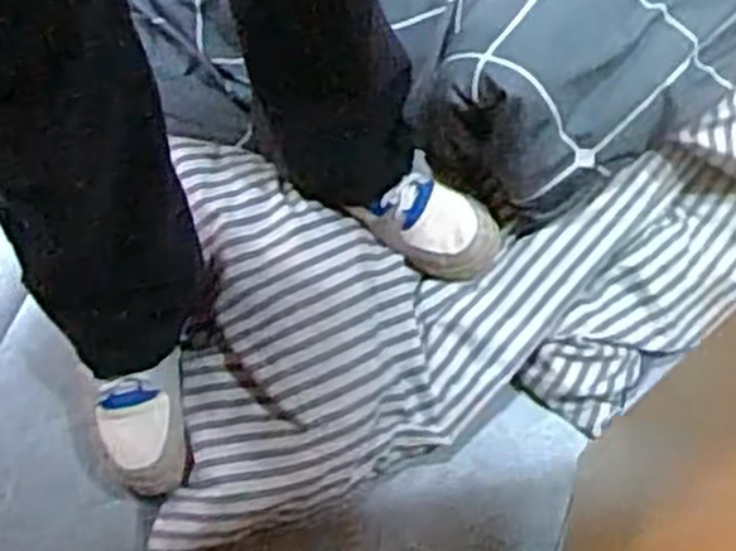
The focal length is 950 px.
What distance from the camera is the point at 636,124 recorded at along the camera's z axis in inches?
34.60

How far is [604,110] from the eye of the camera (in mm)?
883

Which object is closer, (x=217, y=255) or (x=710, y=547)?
(x=710, y=547)

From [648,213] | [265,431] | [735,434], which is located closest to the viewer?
[735,434]

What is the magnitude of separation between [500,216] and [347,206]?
5.93 inches

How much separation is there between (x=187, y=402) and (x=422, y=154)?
32.4 cm

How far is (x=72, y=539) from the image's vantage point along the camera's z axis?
898mm

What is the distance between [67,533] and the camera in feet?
2.954

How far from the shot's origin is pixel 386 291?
36.38 inches

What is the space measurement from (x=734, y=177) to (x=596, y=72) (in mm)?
206

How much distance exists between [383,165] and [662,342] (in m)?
0.328

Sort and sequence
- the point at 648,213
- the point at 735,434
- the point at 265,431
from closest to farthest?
1. the point at 735,434
2. the point at 265,431
3. the point at 648,213

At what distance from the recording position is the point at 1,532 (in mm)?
908

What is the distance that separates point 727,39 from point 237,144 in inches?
19.23

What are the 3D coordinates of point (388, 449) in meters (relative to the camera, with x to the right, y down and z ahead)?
(0.019, 0.164, 0.899)

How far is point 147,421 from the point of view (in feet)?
2.872

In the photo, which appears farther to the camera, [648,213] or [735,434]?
[648,213]

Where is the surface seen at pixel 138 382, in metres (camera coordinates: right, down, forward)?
(-0.210, 0.098, 0.881)

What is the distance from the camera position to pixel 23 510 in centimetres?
91.3

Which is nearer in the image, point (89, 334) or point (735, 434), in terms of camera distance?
point (735, 434)

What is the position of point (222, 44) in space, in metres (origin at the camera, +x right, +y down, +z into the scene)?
(-0.150, -0.239, 0.996)

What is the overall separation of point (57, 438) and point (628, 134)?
614 millimetres

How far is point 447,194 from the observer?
927 mm
